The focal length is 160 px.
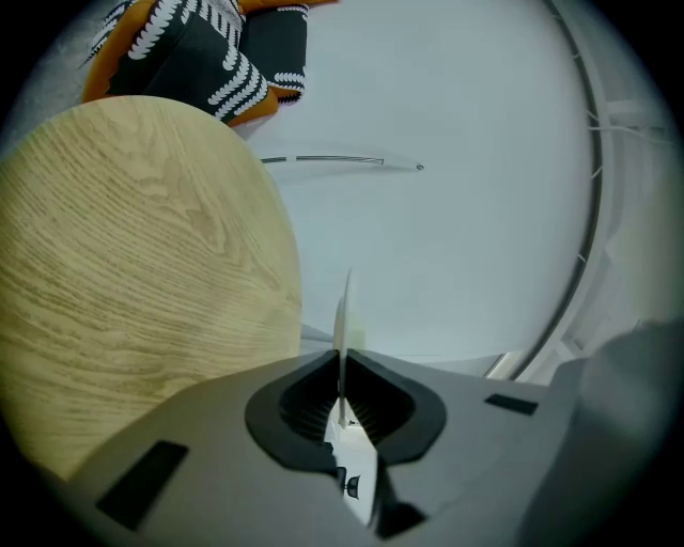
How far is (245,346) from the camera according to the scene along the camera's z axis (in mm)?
212

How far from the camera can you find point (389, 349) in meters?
1.011

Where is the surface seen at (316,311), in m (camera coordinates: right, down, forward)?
(-0.147, 0.222, 0.931)

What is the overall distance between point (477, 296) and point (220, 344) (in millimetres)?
1107

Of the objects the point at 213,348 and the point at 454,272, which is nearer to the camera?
the point at 213,348

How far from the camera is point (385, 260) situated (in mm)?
743

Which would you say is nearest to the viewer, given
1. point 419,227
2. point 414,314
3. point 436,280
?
point 419,227

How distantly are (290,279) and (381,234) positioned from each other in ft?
1.530

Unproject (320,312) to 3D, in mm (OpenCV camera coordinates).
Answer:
(-128, 228, 930)

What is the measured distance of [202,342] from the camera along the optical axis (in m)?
0.137

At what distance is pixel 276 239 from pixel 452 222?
72.2cm

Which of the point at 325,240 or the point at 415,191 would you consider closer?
the point at 415,191

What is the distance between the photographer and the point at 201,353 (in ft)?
0.435

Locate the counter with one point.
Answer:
(140, 245)

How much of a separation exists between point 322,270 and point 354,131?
0.641m

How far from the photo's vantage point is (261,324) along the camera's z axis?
26.0 cm

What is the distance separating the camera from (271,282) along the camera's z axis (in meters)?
0.307

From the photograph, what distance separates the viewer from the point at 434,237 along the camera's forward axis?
665mm
